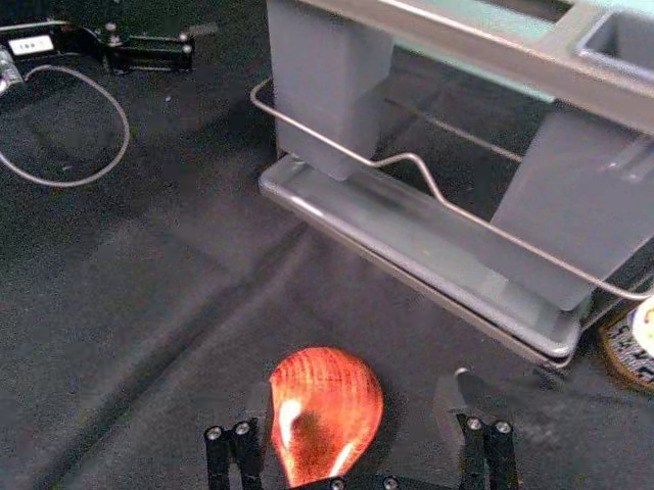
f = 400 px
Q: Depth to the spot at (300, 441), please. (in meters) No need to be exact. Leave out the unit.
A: 0.19
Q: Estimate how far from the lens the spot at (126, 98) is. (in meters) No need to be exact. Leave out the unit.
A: 0.38
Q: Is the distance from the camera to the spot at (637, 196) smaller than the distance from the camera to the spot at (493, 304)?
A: yep
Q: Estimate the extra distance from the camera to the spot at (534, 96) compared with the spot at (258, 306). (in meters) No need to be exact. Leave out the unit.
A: 0.16
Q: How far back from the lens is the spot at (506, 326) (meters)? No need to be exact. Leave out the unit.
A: 0.24
